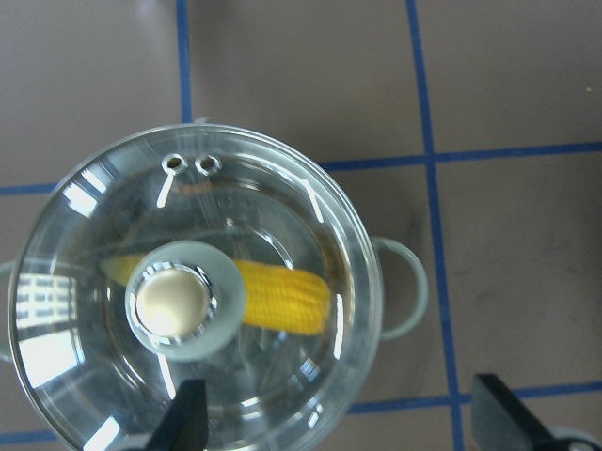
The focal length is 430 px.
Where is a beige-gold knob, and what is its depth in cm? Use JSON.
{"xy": [172, 300], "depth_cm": 22.0}
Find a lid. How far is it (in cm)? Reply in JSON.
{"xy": [199, 253], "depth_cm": 24.4}
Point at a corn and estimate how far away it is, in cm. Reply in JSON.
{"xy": [287, 300], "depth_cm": 32.0}
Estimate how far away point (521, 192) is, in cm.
42.7
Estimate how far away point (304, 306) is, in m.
0.320
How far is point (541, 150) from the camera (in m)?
0.433
